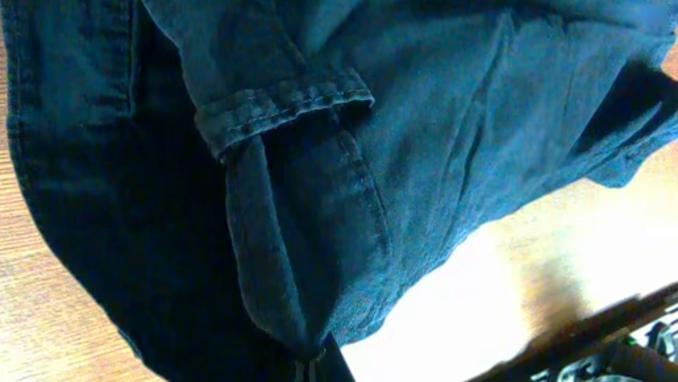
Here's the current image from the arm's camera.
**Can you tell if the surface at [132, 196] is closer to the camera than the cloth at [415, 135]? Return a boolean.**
true

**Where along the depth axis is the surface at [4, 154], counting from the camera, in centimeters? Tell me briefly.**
The camera is 17.8 centimetres from the surface at [4, 154].

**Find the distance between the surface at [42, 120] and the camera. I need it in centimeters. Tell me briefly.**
Roughly 16.6 centimetres.

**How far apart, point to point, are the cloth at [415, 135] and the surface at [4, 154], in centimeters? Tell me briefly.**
I'd say 19.6 centimetres.

